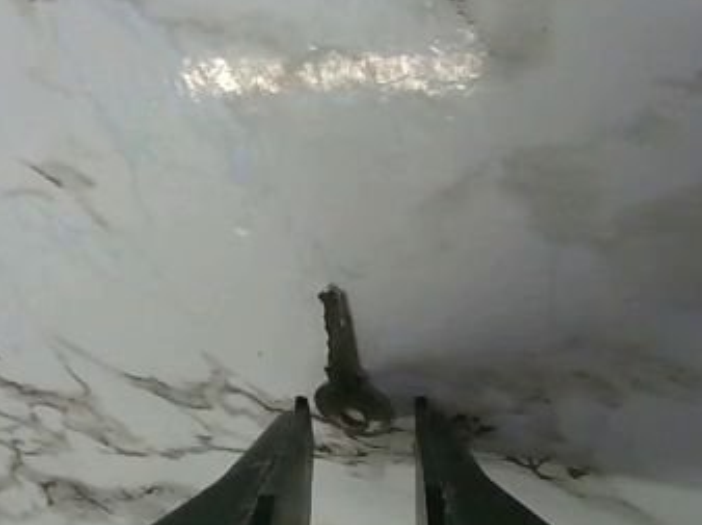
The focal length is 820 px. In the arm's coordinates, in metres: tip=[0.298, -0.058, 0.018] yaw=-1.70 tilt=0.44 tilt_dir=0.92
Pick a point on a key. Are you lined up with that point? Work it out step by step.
Key: pixel (352, 403)
Going straight down, the gripper lands at: (374, 408)
Error right in the image ≈ -0.005 m
Error up in the image ≈ -0.001 m
Image right, in the arm's axes = (cos(yaw), sin(yaw)) = (cos(-1.70), sin(-1.70)) = (-0.129, -0.992)
Image up, in the arm's axes = (-sin(yaw), cos(yaw)) = (0.992, -0.129)
Move = error right × image right + error up × image up = -0.005 × (-0.129, -0.992) + (-0.001) × (0.992, -0.129) = (0.000, 0.005) m
New position = tip + move = (0.298, -0.058) + (0.000, 0.005) = (0.298, -0.053) m
Distance to move = √(0.000² + 0.005²) = 0.005 m
Lined up (within 0.02 m)? 0.005 < 0.02, so yes
